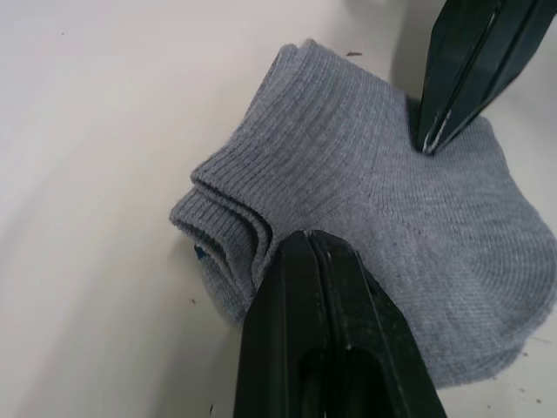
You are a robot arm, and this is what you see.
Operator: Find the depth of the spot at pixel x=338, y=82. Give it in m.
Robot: 0.114
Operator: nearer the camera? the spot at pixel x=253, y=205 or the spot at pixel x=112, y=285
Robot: spot at pixel x=253, y=205
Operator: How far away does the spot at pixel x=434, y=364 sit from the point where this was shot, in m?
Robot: 0.083
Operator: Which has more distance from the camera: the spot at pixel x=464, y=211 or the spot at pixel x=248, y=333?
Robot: spot at pixel x=464, y=211
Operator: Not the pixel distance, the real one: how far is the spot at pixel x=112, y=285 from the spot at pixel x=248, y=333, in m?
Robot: 0.078
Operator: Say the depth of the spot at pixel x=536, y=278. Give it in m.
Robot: 0.092
